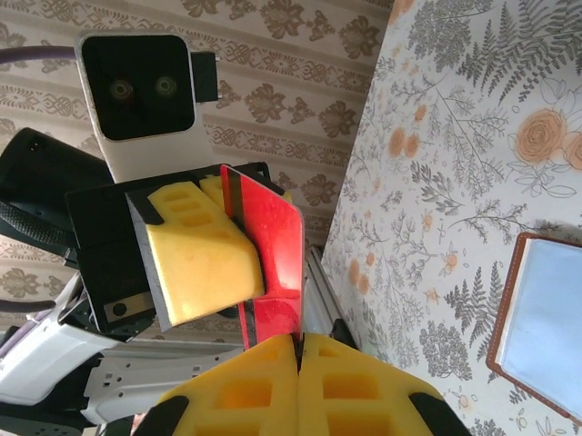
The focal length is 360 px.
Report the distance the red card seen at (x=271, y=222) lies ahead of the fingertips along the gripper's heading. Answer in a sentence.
Measured along the approach axis, the fingertips are short of the red card seen at (x=271, y=222) by 14 millimetres.
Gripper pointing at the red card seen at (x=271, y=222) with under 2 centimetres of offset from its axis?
No
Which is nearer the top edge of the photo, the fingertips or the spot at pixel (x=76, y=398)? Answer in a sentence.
The fingertips are closer to the top edge than the spot at pixel (x=76, y=398).
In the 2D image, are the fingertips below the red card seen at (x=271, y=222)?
Yes.
